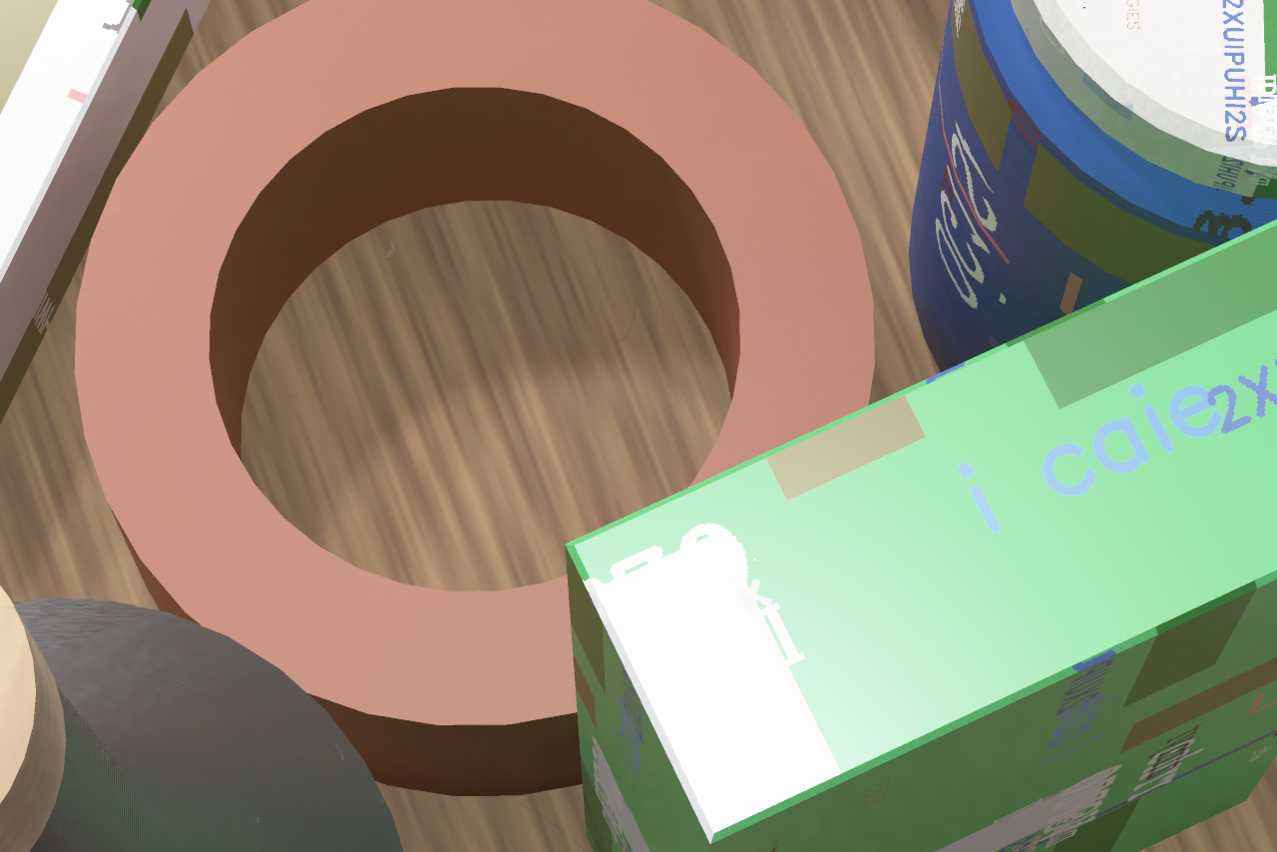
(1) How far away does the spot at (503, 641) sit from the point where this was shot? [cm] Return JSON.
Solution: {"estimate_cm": 58}
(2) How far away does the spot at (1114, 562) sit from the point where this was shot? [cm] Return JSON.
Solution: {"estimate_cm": 46}
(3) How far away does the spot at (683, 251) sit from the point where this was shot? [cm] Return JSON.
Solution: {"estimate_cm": 62}
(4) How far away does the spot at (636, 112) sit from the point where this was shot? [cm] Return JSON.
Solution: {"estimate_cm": 60}
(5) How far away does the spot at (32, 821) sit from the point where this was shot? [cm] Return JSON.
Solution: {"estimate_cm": 32}
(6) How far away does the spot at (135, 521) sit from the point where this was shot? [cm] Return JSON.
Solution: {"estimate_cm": 58}
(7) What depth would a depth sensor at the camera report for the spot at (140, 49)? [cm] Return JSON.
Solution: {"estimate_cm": 63}
